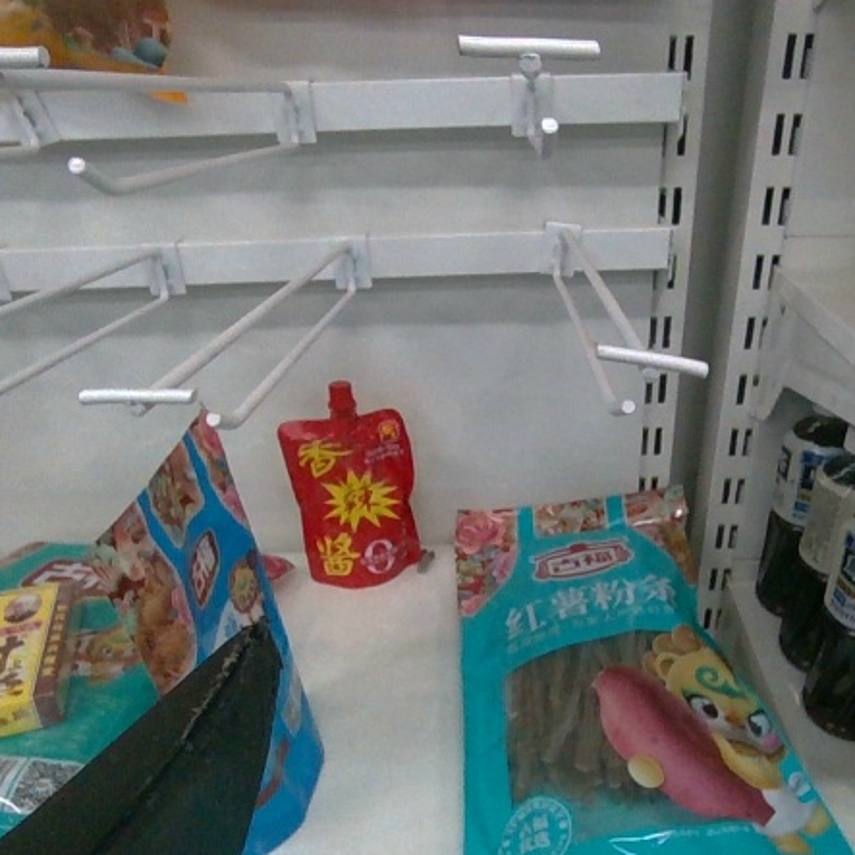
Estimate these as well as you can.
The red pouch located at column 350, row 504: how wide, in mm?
Just about 95 mm.
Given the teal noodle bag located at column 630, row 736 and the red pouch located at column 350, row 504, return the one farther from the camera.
The red pouch is the more distant one.
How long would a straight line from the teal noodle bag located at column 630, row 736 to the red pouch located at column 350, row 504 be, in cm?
Roughly 29.3 cm in a straight line.
